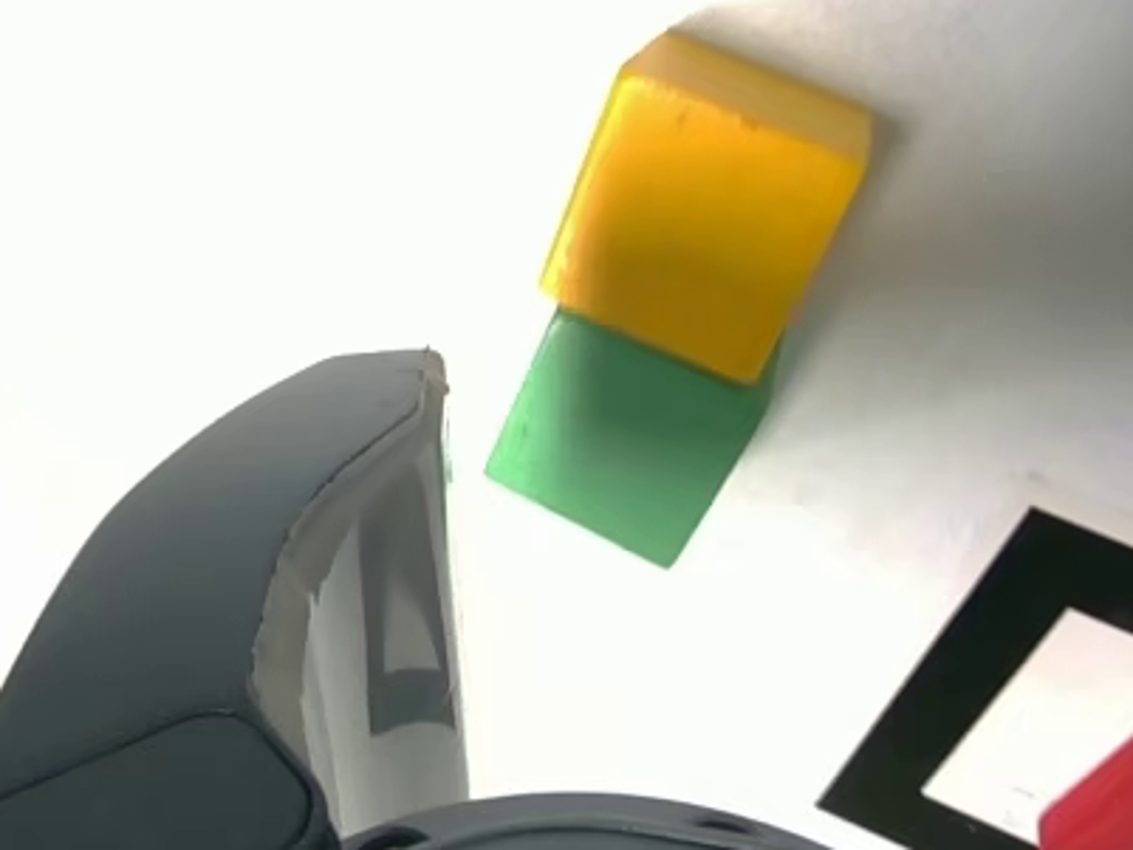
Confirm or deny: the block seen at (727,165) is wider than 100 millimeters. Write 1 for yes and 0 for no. 0
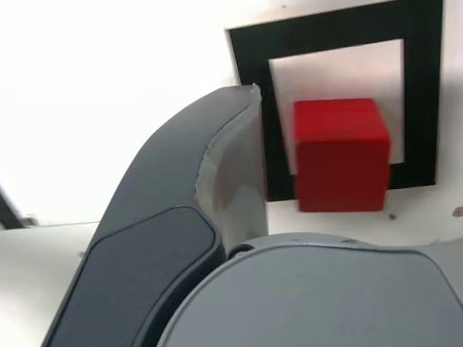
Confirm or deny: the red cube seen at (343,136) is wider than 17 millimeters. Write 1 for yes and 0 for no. 1
